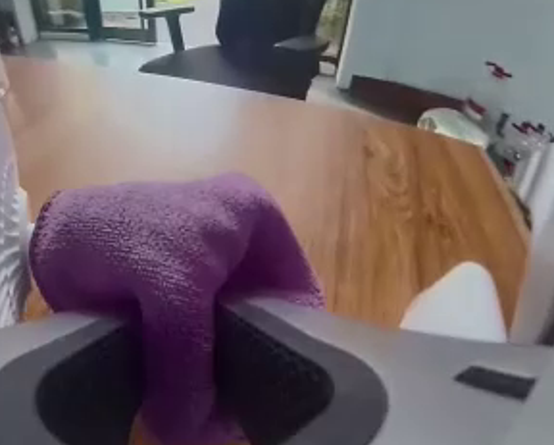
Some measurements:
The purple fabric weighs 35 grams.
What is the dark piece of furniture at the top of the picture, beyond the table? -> An office chair
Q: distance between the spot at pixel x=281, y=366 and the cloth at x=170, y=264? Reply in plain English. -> The cloth at x=170, y=264 lies at a distance from the spot at pixel x=281, y=366 of about 4 cm.
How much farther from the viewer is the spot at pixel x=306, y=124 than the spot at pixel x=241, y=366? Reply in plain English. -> From the viewpoint, the spot at pixel x=306, y=124 is farther than the spot at pixel x=241, y=366 by approximately 23 cm.
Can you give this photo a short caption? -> Gripper at a wooden table
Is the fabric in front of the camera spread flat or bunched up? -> It is bunched up and draped, not spread flat.
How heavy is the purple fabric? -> 35 grams
